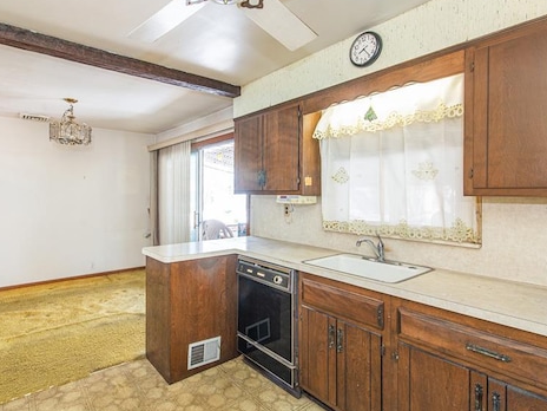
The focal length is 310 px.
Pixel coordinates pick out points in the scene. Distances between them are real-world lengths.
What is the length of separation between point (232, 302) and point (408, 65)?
213 cm

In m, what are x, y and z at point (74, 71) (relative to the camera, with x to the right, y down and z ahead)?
(-1.82, -1.22, 2.57)

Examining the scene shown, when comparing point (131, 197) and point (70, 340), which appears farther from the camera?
point (131, 197)

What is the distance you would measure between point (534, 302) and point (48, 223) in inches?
211

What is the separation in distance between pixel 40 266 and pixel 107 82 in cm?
316

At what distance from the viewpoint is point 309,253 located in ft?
8.12

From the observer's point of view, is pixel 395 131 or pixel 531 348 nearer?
pixel 531 348

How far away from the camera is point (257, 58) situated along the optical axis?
104 inches

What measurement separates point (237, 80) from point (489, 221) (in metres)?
2.43

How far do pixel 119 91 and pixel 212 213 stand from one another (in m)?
2.18

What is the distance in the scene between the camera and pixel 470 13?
5.99 feet

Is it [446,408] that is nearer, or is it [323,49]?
[446,408]

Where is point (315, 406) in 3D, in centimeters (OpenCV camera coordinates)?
(25, 130, 210)

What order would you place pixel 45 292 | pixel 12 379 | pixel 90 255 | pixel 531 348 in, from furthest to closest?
pixel 90 255
pixel 45 292
pixel 12 379
pixel 531 348

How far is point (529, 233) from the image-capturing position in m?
1.75

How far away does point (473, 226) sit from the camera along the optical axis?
191cm

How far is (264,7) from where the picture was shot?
142 centimetres

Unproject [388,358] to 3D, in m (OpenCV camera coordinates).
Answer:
(0.57, 0.78, 1.71)

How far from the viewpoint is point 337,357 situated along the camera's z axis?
194cm

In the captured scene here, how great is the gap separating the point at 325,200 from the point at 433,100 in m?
1.03

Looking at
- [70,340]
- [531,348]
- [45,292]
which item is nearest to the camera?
[531,348]

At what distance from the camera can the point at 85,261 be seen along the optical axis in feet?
15.4

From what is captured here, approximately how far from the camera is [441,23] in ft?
6.33
